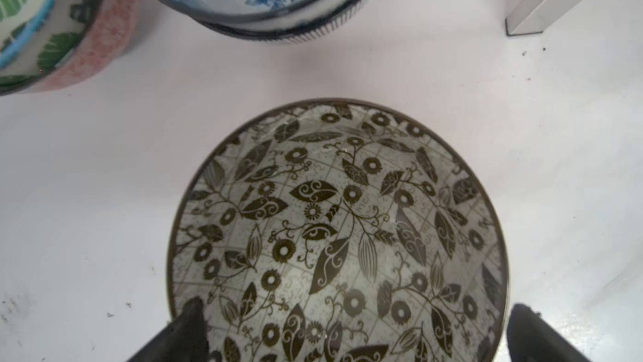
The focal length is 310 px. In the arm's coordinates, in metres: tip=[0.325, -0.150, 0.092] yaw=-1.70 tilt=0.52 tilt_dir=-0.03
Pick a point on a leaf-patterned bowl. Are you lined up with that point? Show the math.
Leaf-patterned bowl: at (339, 252)
Where the gripper would land: (364, 271)
Gap right in the image ≈ -0.012 m
Gap up in the image ≈ 0.008 m
Image right, in the arm's axes = (cos(yaw), sin(yaw)) = (cos(-1.70), sin(-1.70)) = (-0.129, -0.992)
Image up, in the arm's axes = (-sin(yaw), cos(yaw)) = (0.992, -0.129)
Move = gap right * image right + gap up * image up = -0.012 * (-0.129, -0.992) + 0.008 * (0.992, -0.129) = (0.009, 0.011) m
Target = tip + move = (0.325, -0.150) + (0.009, 0.011) = (0.334, -0.139) m
Distance to move = sqrt(0.009^2 + 0.011^2) = 0.014 m
Lined up (within 0.02 m)? 0.014 < 0.02, so yes
